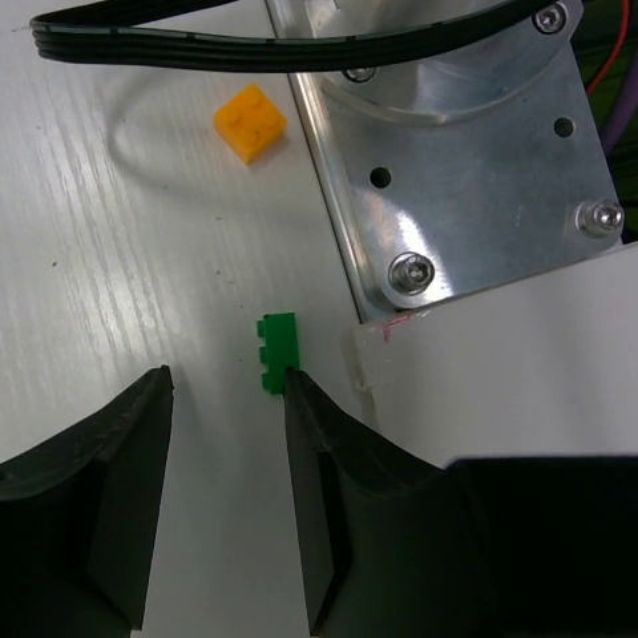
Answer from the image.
Since the metal base plate @ (457, 174) won't move, the green lego @ (278, 351) must go to the right in the image to meet it.
The orange lego @ (251, 122) is placed, relative to the metal base plate @ (457, 174), to the left in this shot.
In image terms, the vertical direction the orange lego @ (251, 122) must move to reach the green lego @ (278, 351) is down.
Vertical direction of the green lego @ (278, 351) from the metal base plate @ (457, 174) in the frame: down
